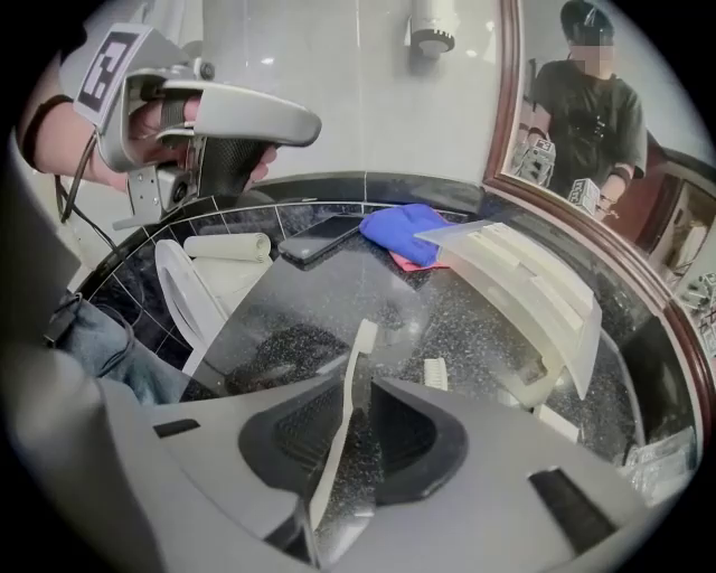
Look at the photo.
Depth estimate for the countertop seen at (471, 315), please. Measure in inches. 6.8
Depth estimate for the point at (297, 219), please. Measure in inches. 15.9
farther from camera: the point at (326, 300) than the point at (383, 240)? No
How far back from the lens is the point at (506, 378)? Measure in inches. 4.6
